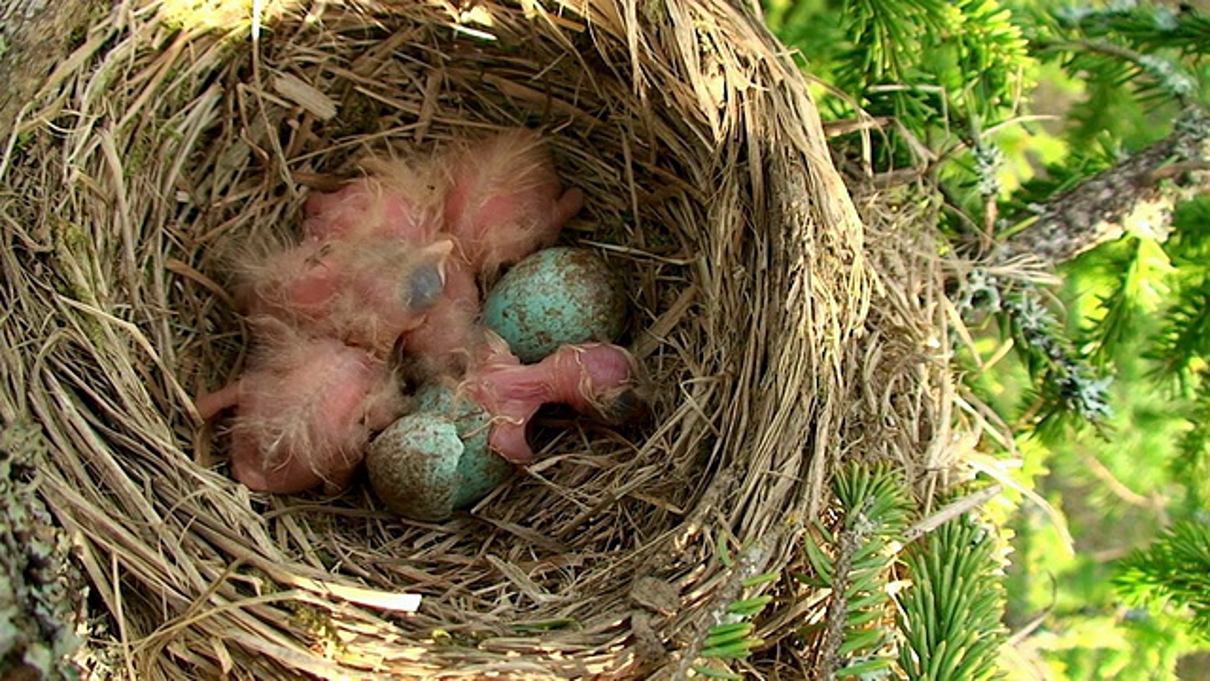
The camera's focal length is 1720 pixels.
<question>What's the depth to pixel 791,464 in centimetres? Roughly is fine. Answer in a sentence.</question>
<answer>Pixel 791,464 appears at a camera distance of 30 cm.</answer>
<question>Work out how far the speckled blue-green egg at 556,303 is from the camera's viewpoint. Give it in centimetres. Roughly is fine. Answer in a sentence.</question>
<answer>The speckled blue-green egg at 556,303 lies at roughly 34 cm from the camera.</answer>
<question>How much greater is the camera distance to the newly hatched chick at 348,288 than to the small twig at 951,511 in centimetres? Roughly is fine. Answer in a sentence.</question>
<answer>With the small twig at 951,511 set to zero depth, the newly hatched chick at 348,288 sits at 4 cm.</answer>
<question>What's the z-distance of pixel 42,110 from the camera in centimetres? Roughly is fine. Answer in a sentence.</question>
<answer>In camera coordinates, pixel 42,110 has a depth of 31 cm.</answer>
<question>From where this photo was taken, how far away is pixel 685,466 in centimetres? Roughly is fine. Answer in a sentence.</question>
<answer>The image puts pixel 685,466 at a depth of 32 cm.</answer>
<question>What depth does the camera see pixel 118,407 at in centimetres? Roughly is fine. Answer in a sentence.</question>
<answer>The image puts pixel 118,407 at a depth of 30 cm.</answer>
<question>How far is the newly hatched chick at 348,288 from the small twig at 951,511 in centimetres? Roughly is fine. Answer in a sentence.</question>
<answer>In the real scene, the newly hatched chick at 348,288 and the small twig at 951,511 are separated by 13 cm, point to point.</answer>
